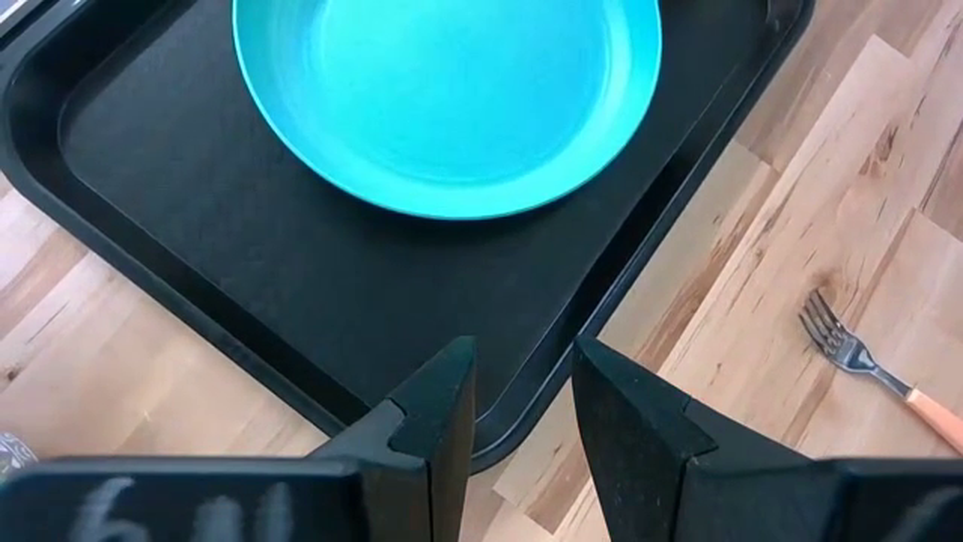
### Which side of the fork at (x=840, y=345) do I put my fingers on to slide it farther from the gripper, right or left, in the camera view?
left

### If a pan meant to centre the fork at (x=840, y=345) went the wrong way, which edge of the view would the fork at (x=840, y=345) drift toward, right or left?
right

